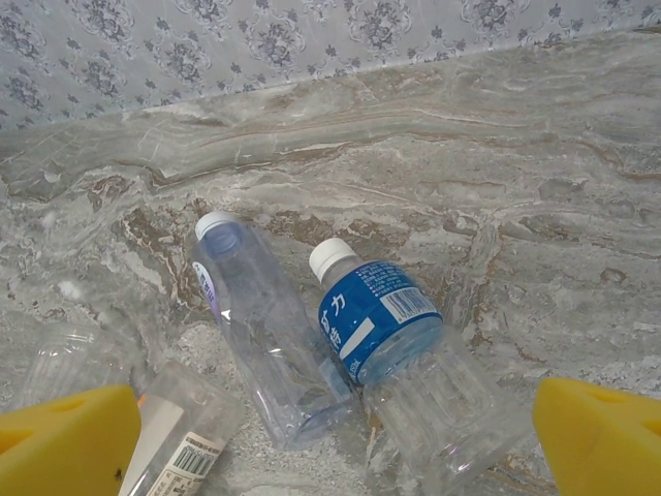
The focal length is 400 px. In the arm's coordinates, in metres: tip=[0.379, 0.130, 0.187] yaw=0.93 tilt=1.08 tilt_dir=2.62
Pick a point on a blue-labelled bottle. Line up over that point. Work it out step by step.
Blue-labelled bottle: at (382, 321)
Spot straight below the gripper: (405, 481)
Offset right in the picture ≈ 0.003 m
Offset up in the picture ≈ 0.067 m
Picture right, in the arm's axes = (cos(yaw), sin(yaw)) = (cos(0.93), sin(0.93)) = (0.598, 0.802)
Picture up, in the arm's axes = (-sin(yaw), cos(yaw)) = (-0.802, 0.598)
Move = offset right * picture right + offset up * picture up = 0.003 * (0.598, 0.802) + 0.067 * (-0.802, 0.598) = (-0.052, 0.042) m
Target = tip + move = (0.379, 0.130) + (-0.052, 0.042) = (0.327, 0.172) m
Distance to move = sqrt((-0.052)^2 + 0.042^2) = 0.067 m
Lined up to begin with (within 0.02 m)? 0.067 >= 0.02, so no
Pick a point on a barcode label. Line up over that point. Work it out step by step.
Barcode label: at (190, 460)
Spot straight below the gripper: (405, 481)
Offset right in the picture ≈ -0.111 m
Offset up in the picture ≈ 0.010 m
Picture right, in the arm's axes = (cos(yaw), sin(yaw)) = (cos(0.93), sin(0.93)) = (0.598, 0.802)
Picture up, in the arm's axes = (-sin(yaw), cos(yaw)) = (-0.802, 0.598)
Move = offset right * picture right + offset up * picture up = -0.111 * (0.598, 0.802) + 0.010 * (-0.802, 0.598) = (-0.074, -0.083) m
Target = tip + move = (0.379, 0.130) + (-0.074, -0.083) = (0.305, 0.047) m
Distance to move = sqrt((-0.074)^2 + (-0.083)^2) = 0.111 m
Lined up to begin with (within 0.02 m)? 0.111 >= 0.02, so no
